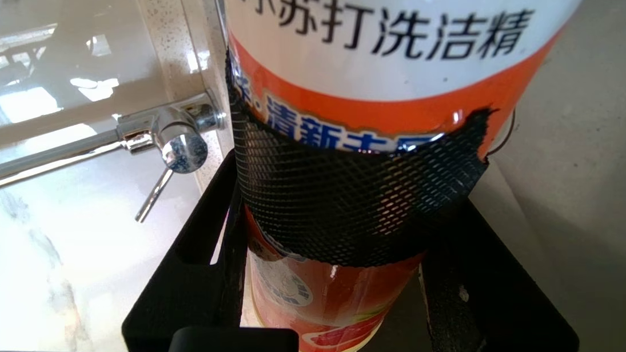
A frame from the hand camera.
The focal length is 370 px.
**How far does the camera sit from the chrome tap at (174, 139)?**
Around 14.2 in.

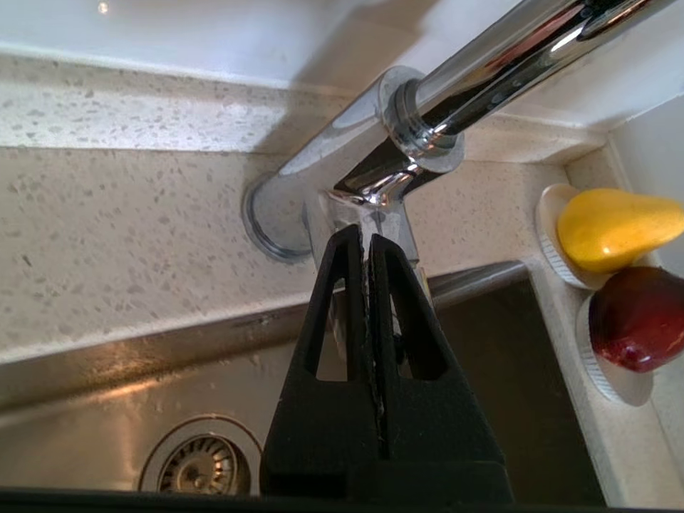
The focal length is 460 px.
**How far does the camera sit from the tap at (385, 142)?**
Around 7.7 in.

